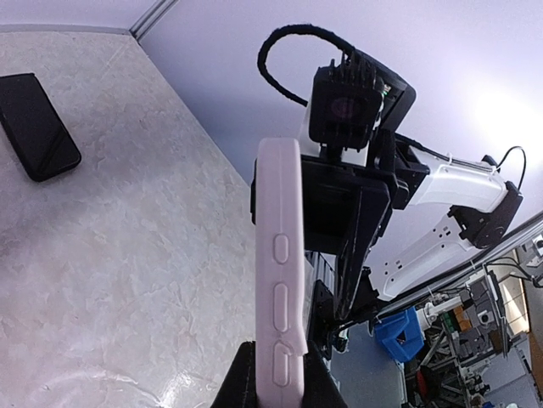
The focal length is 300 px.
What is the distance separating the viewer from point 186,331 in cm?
31.9

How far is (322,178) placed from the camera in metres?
0.188

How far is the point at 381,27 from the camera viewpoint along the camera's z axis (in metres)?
0.540

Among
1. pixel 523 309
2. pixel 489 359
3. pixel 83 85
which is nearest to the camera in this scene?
pixel 83 85

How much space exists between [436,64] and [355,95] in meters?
0.579

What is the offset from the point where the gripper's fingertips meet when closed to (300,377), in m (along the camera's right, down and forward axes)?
(0.005, -0.010, -0.032)

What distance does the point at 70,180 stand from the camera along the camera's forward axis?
288 mm

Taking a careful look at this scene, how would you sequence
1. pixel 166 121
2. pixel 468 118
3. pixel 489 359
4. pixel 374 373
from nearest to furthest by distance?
pixel 166 121 < pixel 468 118 < pixel 374 373 < pixel 489 359

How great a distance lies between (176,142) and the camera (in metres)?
0.510

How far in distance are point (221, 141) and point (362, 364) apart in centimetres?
65.0

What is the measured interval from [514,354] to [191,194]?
393.0 cm

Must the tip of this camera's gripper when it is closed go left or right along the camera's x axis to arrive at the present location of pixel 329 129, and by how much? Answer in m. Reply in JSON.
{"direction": "right", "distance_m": 0.030}

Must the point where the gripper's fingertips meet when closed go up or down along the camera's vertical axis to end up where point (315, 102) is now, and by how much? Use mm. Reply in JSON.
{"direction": "up", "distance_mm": 103}

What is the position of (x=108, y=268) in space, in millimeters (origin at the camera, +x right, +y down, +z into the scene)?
(-173, 67, 279)

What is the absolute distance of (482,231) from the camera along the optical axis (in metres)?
0.384

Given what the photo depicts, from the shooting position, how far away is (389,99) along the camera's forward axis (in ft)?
0.792

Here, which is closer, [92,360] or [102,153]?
[92,360]

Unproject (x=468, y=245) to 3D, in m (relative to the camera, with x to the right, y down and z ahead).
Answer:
(0.318, 0.066, 0.412)

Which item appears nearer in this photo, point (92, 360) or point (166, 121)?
point (92, 360)

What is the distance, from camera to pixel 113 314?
25.5 cm

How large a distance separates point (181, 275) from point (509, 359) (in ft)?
12.891

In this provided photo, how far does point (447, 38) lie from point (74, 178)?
0.734 m

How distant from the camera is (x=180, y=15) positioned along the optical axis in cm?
60.5

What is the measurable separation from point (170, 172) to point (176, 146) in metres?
0.075

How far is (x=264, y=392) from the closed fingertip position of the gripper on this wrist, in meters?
0.033

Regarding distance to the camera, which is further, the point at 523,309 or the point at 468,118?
the point at 523,309

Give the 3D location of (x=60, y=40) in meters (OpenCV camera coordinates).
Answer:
(-0.350, -0.270, 0.355)
